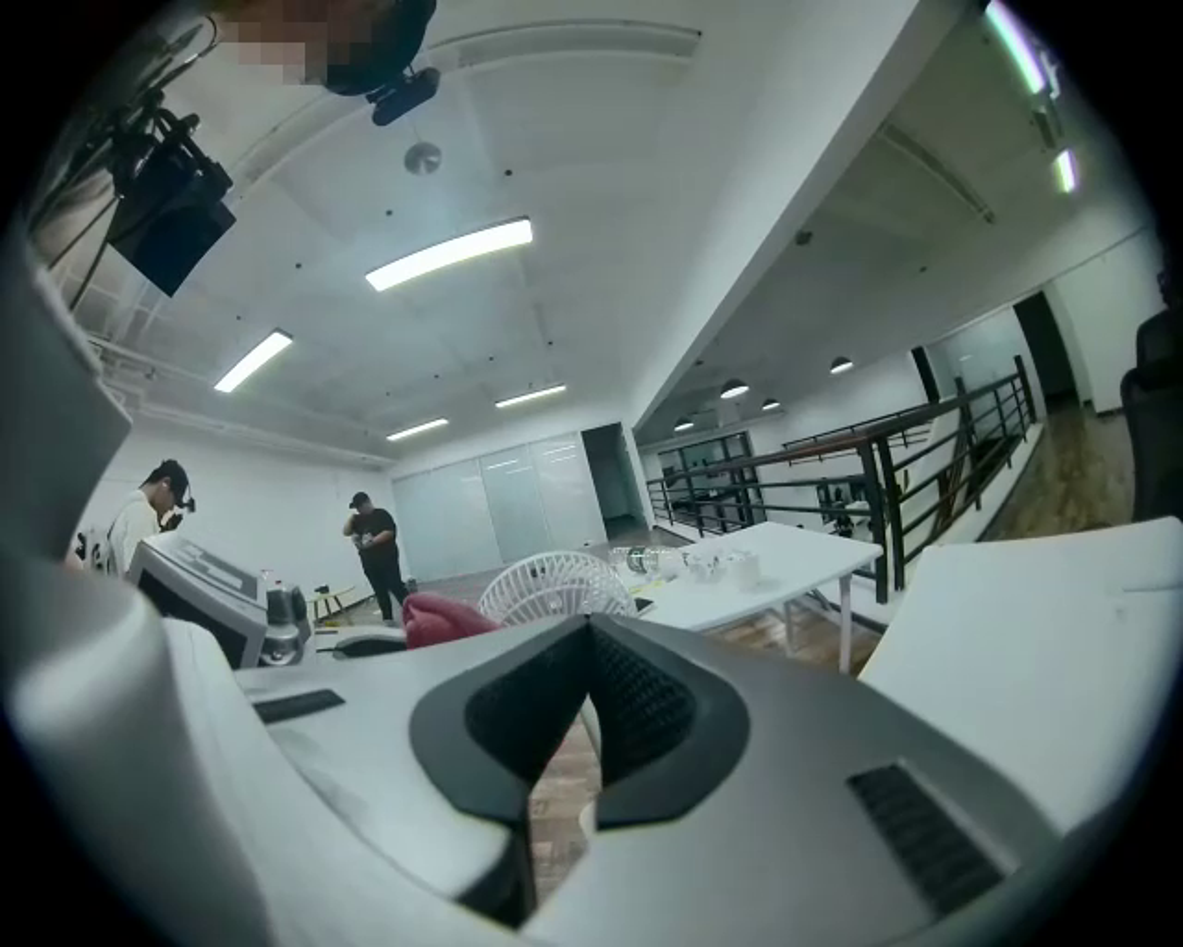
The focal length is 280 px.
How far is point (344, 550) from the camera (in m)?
3.71
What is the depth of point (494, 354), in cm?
416.7
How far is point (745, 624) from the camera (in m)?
1.45
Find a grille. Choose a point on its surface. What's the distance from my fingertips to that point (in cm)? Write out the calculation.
Where the fingertips would meet: pixel (572, 599), depth ≈ 10.7 cm
Grille: pixel (549, 590), depth ≈ 20.2 cm
Ahead = object depth − fingertip depth = 20.2 − 10.7 = 9.5 cm
Right of the fingertips ≈ -2.3 cm
Down from the fingertips ≈ 4.1 cm
Straight-line distance = √(ahead² + right² + down²) = √(9.5² + (-2.3)² + 4.1²) = 10.6 cm
